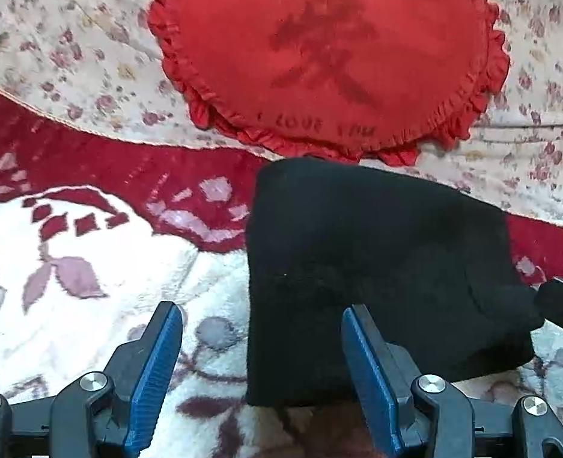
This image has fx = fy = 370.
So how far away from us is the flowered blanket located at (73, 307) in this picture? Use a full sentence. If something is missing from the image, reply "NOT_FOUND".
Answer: The z-distance from the camera to the flowered blanket located at (73, 307) is 23.1 centimetres.
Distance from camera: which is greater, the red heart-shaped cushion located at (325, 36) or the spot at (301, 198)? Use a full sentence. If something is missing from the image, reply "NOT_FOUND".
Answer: Measured from the camera, the farther of the red heart-shaped cushion located at (325, 36) and the spot at (301, 198) is the red heart-shaped cushion located at (325, 36).
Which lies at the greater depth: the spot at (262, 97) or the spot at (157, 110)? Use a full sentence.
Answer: Of the spot at (262, 97) and the spot at (157, 110), the more remote from the camera is the spot at (157, 110).
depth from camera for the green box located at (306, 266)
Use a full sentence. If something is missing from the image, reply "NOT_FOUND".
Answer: NOT_FOUND
